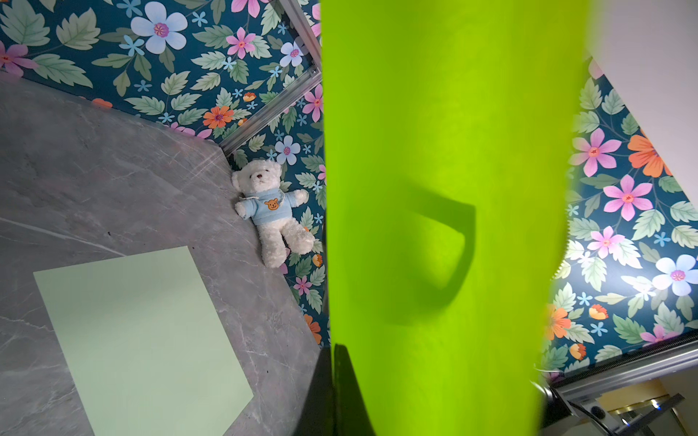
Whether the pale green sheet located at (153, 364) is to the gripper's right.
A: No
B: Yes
A
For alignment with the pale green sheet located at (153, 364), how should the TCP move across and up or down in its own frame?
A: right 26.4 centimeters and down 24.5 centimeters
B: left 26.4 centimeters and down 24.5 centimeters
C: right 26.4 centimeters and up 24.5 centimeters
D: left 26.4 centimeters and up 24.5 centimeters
B
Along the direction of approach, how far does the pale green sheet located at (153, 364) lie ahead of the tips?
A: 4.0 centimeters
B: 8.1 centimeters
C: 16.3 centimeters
C
